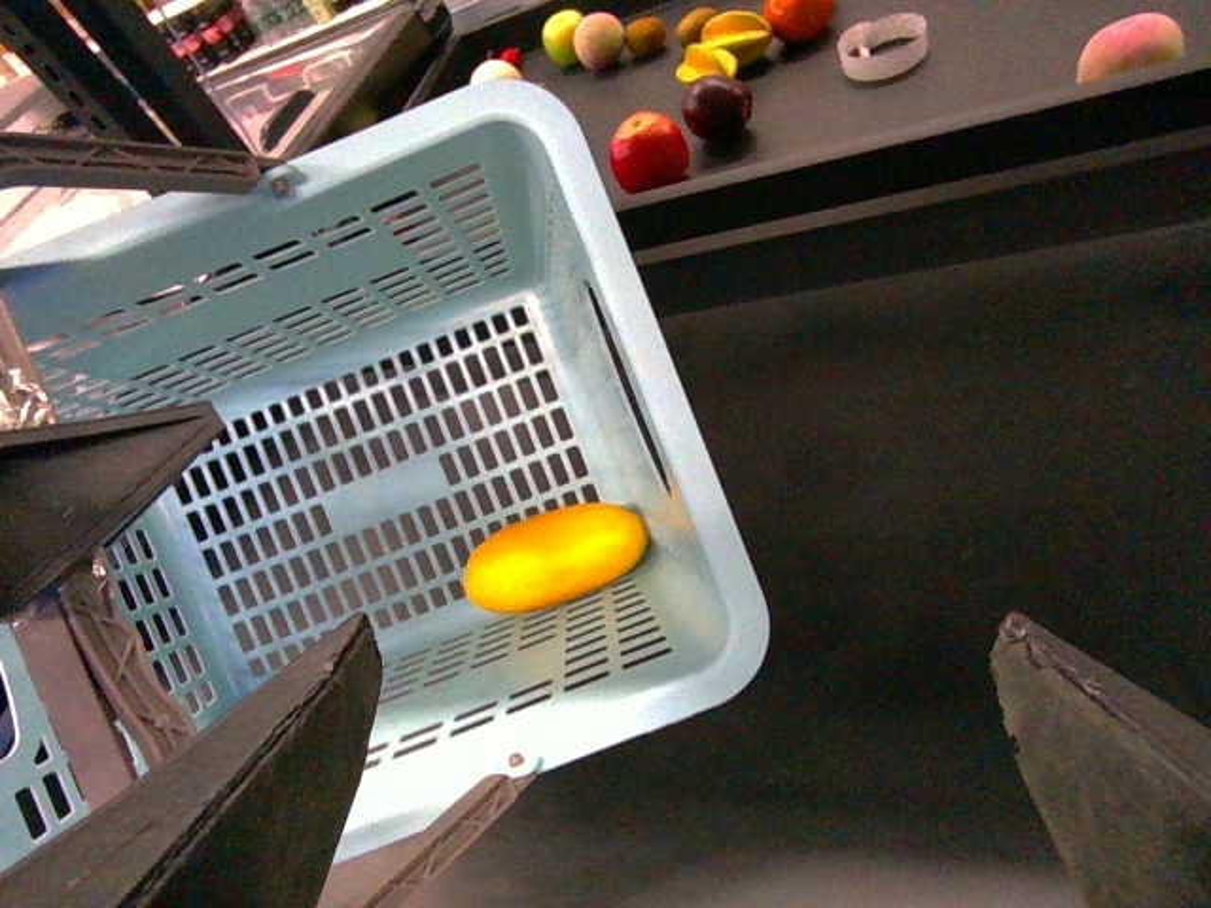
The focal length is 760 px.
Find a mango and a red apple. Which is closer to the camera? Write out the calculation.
Mango: pixel (553, 557), depth ≈ 45.7 cm
Red apple: pixel (648, 150), depth ≈ 87.2 cm
Compare the depths: 45.7 < 87.2
Closer: mango
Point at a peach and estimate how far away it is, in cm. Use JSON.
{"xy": [1134, 42], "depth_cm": 68.6}
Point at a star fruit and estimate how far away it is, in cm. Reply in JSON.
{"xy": [729, 38], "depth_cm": 99.6}
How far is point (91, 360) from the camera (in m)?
0.381
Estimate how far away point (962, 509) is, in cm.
52.3
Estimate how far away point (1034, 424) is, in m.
0.541
